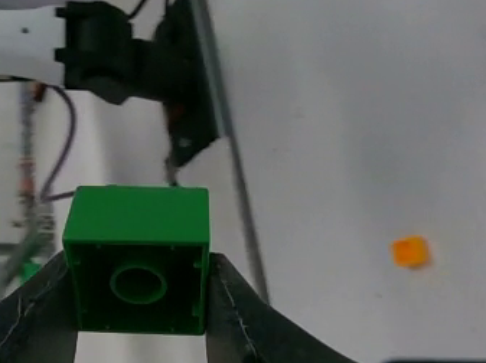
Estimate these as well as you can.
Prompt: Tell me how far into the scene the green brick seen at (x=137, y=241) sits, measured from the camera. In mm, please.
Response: 122 mm

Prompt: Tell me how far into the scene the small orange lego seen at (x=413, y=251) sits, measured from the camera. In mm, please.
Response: 352 mm

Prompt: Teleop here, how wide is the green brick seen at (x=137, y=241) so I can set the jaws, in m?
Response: 0.03 m

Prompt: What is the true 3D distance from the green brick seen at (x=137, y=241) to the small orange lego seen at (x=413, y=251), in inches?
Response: 11 in

